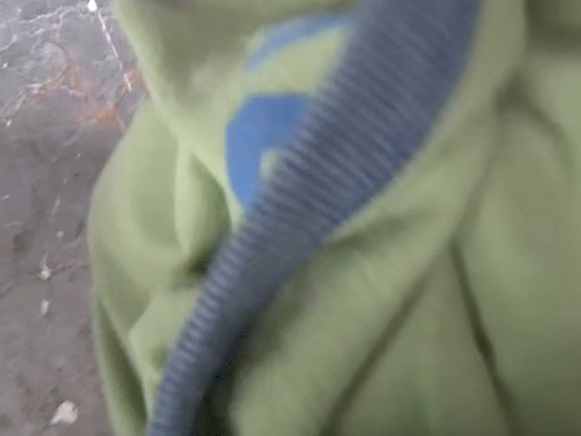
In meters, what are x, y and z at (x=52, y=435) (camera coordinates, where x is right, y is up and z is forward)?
(-0.088, -0.077, 0.222)

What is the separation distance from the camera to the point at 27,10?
0.797 feet

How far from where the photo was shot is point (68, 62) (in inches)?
9.13

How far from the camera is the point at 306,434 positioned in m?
0.081

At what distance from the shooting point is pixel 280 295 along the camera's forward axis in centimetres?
8.2

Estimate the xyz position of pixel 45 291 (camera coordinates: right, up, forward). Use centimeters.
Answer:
(-9.1, -2.7, 22.9)

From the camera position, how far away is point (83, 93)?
22.7cm

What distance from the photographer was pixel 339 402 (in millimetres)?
82

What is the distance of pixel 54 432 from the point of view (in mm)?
221

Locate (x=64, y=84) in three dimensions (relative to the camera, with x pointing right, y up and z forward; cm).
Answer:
(-8.2, 4.5, 23.2)

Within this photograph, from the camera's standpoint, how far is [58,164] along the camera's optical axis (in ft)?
0.755

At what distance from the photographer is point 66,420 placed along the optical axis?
21.9 cm
